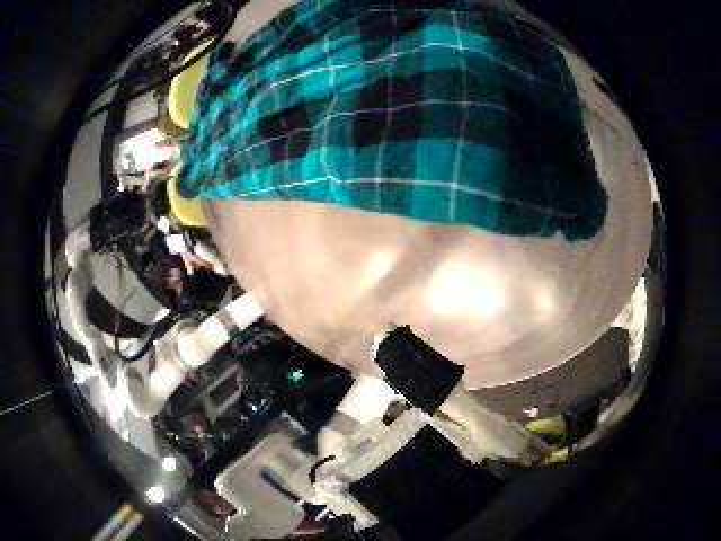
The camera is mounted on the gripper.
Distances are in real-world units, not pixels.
Between pixel 399,125 and pixel 298,192, the distance is 9.4cm.
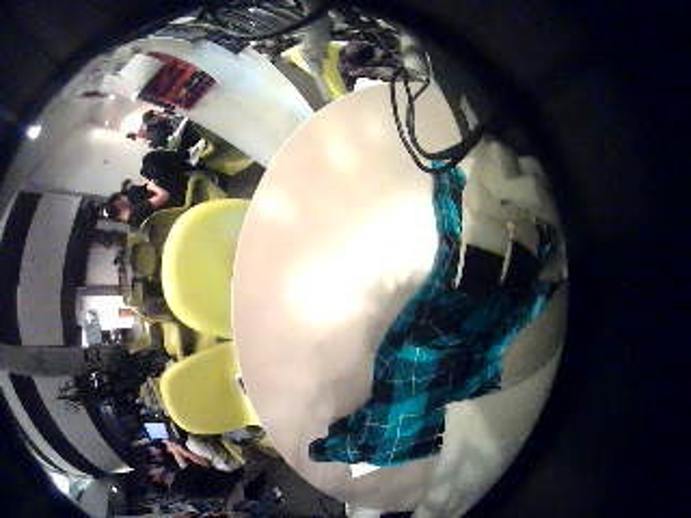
Between pixel 147,303 and pixel 262,337, the distance is 331.5cm.
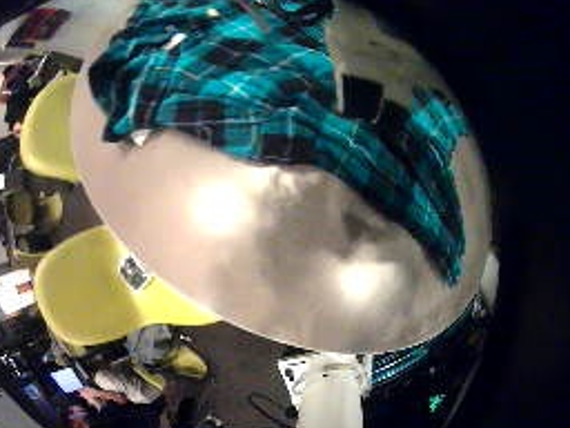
Between pixel 192,266 and pixel 154,163, the distance is 11.0cm.
